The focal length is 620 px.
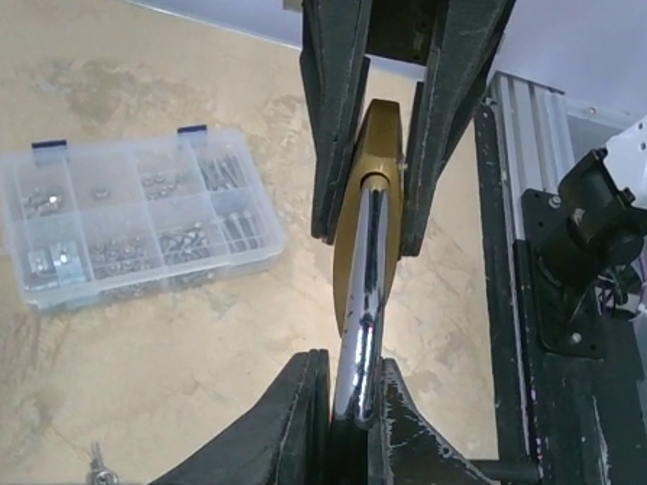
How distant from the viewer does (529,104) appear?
2.573ft

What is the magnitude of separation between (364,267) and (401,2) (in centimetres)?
9.6

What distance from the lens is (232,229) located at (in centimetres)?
53.5

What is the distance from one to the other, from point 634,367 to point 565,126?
1.094 feet

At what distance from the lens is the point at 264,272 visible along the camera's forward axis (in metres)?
0.56

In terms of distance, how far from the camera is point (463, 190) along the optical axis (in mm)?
676

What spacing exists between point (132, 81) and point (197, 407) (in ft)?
1.15

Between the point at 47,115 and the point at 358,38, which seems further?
the point at 47,115

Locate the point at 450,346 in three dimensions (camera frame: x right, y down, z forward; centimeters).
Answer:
(11.7, 9.5, 55.6)

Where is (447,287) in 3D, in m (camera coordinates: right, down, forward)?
(0.121, 0.044, 0.594)

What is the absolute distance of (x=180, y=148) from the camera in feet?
1.85

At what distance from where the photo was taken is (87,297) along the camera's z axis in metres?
0.50

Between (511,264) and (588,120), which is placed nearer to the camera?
(511,264)

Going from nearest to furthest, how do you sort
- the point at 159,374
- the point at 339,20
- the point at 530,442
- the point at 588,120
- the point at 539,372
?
the point at 339,20 < the point at 159,374 < the point at 530,442 < the point at 539,372 < the point at 588,120

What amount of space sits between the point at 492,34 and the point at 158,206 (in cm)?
40.3

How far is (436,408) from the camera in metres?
0.52

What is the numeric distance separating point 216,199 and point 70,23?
0.29 metres

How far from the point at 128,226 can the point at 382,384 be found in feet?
1.41

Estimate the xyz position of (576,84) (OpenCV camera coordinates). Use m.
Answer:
(0.336, -0.209, 0.801)

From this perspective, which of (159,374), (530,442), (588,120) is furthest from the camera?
(588,120)

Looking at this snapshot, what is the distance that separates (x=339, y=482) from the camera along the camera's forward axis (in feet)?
0.39

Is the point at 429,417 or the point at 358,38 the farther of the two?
the point at 429,417

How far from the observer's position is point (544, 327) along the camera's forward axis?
1.897 feet
